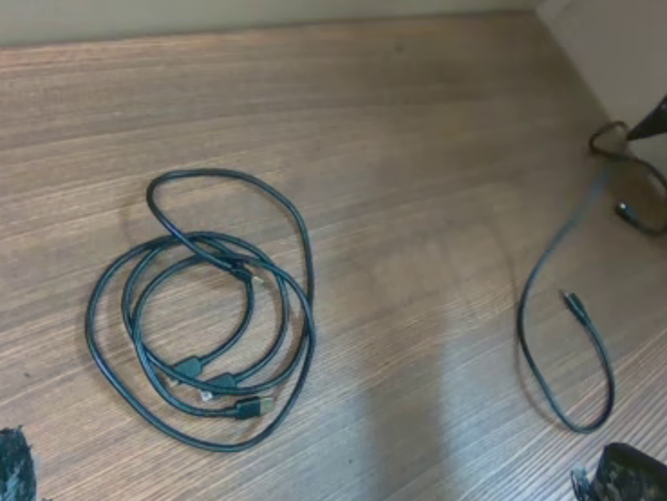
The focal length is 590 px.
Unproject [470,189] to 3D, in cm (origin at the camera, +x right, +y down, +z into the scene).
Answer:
(15.8, -7.1, 68.1)

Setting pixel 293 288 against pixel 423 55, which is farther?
pixel 423 55

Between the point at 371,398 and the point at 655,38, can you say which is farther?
the point at 655,38

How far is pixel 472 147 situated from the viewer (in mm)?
717

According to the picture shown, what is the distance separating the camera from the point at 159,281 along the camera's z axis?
0.450 meters

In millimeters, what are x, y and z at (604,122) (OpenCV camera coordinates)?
(413, -196, 900)

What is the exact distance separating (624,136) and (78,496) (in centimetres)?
87.8

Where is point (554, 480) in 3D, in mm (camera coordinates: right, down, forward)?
(210, 219, 557)

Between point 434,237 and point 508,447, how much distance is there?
218 millimetres

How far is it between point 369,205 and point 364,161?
5.3 cm

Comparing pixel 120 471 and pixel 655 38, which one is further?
pixel 655 38

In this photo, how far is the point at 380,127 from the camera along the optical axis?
653 mm

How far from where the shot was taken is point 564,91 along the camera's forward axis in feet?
2.898

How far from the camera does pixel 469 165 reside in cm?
69.8

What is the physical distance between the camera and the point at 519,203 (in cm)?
71.4

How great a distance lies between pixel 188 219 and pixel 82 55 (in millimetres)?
177

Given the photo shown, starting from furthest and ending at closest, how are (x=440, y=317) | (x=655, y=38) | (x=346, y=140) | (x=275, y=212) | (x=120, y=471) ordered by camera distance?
(x=655, y=38) > (x=346, y=140) > (x=440, y=317) > (x=275, y=212) > (x=120, y=471)

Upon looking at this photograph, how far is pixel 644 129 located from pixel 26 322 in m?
0.590

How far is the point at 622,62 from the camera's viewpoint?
87.7cm

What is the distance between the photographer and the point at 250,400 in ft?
1.428

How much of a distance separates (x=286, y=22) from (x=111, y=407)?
17.81 inches

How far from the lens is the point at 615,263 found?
2.476ft

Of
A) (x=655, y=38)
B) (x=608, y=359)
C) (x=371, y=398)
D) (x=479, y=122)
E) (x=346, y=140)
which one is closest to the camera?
(x=371, y=398)
